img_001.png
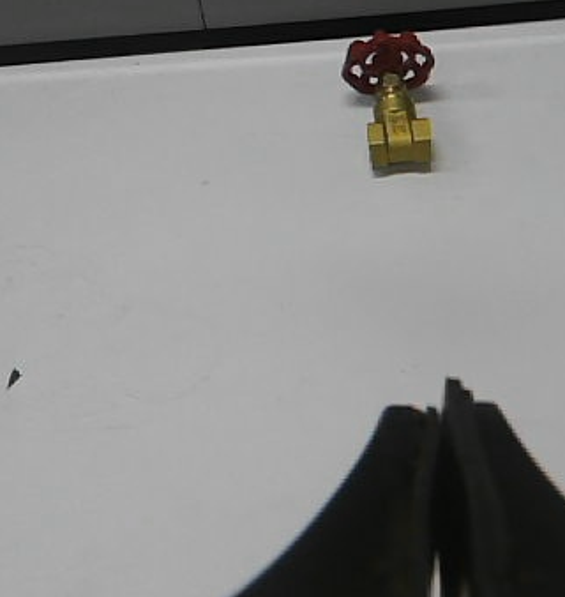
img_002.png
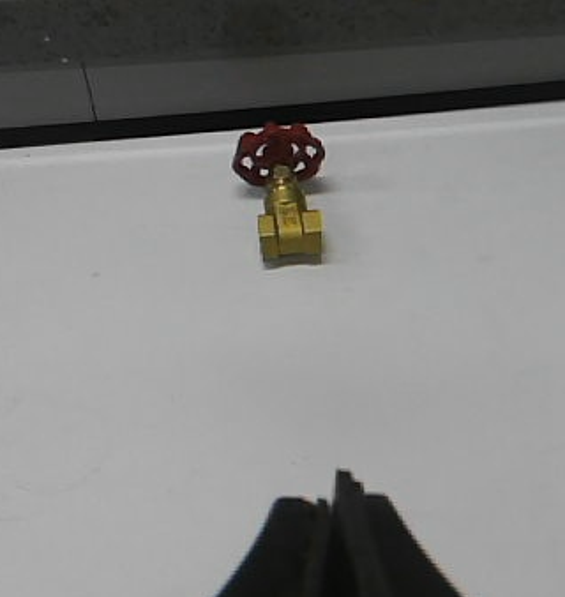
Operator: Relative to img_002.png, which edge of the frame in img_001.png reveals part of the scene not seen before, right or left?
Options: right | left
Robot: left
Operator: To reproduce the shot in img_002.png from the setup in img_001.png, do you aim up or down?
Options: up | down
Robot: up
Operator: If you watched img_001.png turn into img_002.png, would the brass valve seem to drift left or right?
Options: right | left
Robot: left
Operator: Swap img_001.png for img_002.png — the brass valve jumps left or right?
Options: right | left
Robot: left
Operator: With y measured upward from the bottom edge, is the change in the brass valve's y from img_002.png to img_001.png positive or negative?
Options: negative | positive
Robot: positive
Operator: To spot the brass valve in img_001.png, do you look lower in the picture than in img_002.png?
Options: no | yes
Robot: no
